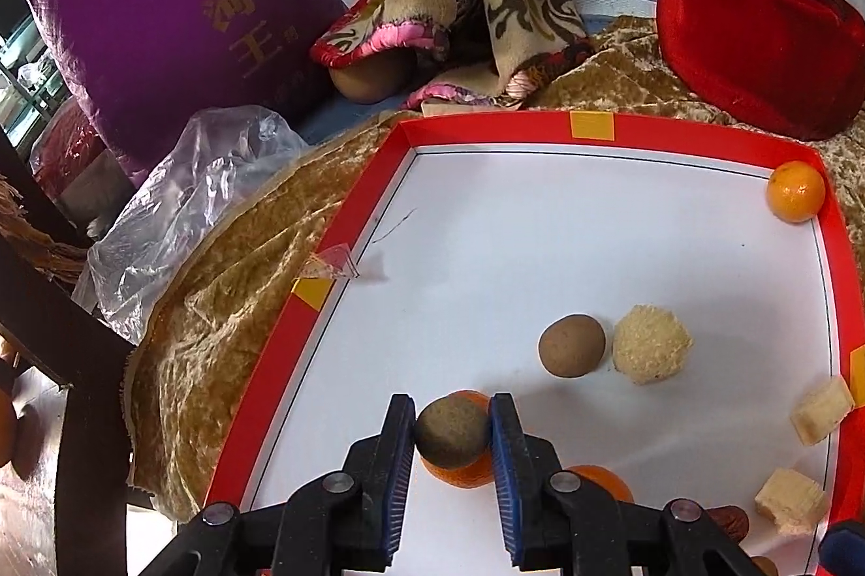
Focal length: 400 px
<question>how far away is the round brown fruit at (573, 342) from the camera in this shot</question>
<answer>14.3 centimeters from the camera.</answer>
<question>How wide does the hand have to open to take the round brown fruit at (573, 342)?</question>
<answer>I'd estimate 2.7 centimeters.</answer>
